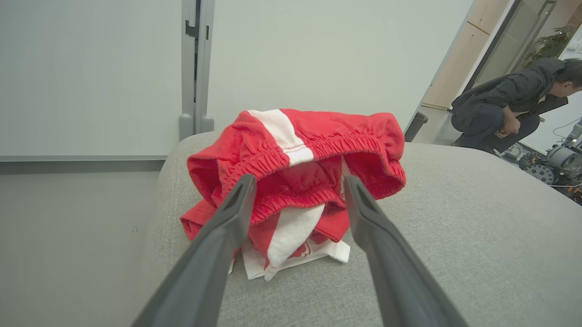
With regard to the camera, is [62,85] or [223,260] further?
[62,85]

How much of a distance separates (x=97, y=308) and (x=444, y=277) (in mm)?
619

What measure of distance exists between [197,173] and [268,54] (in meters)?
0.638

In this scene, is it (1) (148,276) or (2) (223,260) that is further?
(1) (148,276)

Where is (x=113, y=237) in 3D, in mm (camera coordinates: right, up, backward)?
(-457, -191, -562)

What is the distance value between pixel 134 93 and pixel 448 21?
3.851 ft

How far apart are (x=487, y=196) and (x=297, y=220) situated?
48.0 cm

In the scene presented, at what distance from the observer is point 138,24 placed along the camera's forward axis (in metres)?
0.551

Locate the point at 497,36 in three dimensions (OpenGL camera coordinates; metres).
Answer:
(2.898, 1.782, -2.957)

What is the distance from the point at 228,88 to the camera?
2.368ft

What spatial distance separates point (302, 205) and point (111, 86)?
27.76 inches

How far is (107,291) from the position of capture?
18.14 inches

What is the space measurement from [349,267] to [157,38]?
704mm

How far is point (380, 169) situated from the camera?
0.686 feet

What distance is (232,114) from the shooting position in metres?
0.770

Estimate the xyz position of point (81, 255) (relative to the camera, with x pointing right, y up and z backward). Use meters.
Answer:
(-0.493, -0.217, -0.504)

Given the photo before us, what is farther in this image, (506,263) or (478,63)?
(478,63)

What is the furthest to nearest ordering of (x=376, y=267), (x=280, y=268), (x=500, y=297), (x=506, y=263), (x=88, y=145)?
(x=88, y=145) > (x=506, y=263) > (x=500, y=297) > (x=280, y=268) > (x=376, y=267)

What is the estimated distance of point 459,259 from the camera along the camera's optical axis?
28.0 cm

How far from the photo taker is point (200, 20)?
1.953 ft

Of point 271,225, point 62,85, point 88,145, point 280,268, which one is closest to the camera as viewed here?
point 271,225

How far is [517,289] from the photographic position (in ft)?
0.880

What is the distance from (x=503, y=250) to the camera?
0.319 meters
